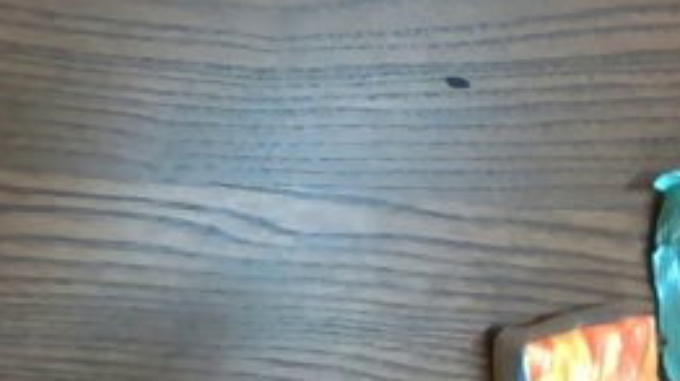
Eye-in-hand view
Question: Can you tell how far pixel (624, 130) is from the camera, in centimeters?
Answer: 31.4 centimeters

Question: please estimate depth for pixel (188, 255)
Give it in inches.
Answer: 10.6 inches

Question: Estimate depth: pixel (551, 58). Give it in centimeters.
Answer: 30.8 centimeters

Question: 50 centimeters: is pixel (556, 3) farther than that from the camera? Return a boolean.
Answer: false

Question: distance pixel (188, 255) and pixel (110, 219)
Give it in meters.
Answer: 0.027 meters

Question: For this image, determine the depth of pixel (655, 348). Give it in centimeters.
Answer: 28.6 centimeters

